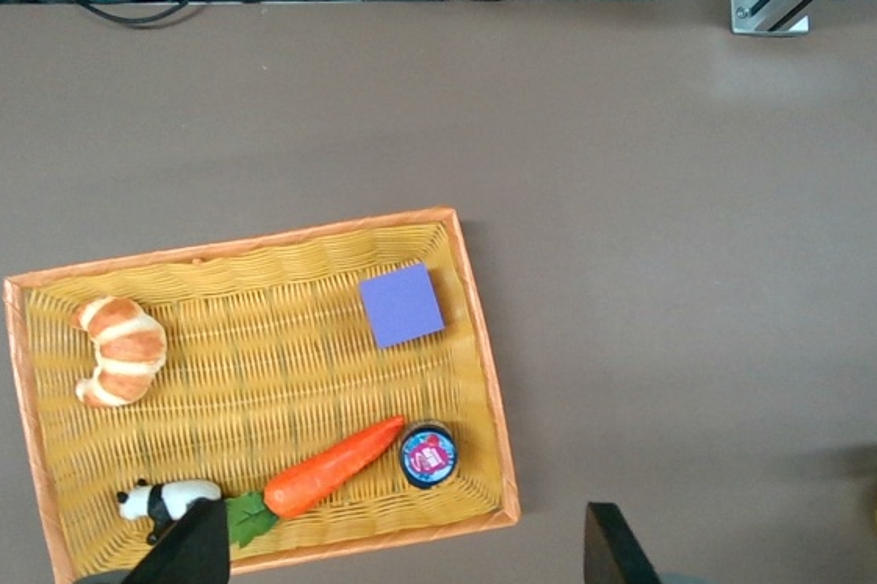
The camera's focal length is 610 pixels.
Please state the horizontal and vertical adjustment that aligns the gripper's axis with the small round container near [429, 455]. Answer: To line the gripper up with the small round container near [429, 455] in its own frame, it should move 0.1 in to the left and 3.3 in down.
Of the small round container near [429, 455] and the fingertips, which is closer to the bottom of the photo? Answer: The fingertips are closer to the bottom edge than the small round container near [429, 455].
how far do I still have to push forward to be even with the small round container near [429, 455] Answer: The small round container near [429, 455] is 12.7 in ahead.
